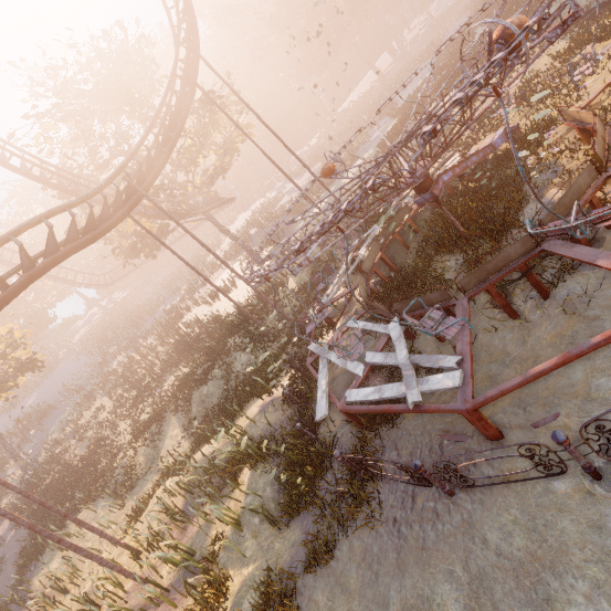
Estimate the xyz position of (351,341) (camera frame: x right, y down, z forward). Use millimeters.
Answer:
(1093, 852, 8303)

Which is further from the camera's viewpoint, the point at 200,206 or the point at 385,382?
the point at 200,206

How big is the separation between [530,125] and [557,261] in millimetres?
7252

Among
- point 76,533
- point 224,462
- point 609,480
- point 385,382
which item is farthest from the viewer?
point 76,533

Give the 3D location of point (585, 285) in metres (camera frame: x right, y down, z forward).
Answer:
(5.22, -0.37, 6.52)

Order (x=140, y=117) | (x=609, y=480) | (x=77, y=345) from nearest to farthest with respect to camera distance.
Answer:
(x=609, y=480) → (x=140, y=117) → (x=77, y=345)

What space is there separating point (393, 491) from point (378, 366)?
364 centimetres

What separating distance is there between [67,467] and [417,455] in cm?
2659

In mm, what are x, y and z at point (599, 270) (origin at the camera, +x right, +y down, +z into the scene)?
(5457, -659, 6475)

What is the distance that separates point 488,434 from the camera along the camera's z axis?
18.4 ft

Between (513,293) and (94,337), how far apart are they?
54.0 m

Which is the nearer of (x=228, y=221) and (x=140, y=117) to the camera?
(x=140, y=117)

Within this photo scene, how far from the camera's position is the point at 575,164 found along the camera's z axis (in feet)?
28.2

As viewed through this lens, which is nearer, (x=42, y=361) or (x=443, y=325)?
(x=443, y=325)

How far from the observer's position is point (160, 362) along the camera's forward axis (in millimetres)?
27387

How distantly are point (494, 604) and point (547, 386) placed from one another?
321 cm

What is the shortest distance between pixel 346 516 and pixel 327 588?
1.22 meters

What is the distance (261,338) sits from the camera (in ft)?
61.9

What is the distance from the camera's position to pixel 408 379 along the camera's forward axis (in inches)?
261

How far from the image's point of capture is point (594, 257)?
5.44 m

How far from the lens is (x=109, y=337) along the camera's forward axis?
43.4 m

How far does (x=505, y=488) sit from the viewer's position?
510cm

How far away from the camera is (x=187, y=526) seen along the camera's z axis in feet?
39.3
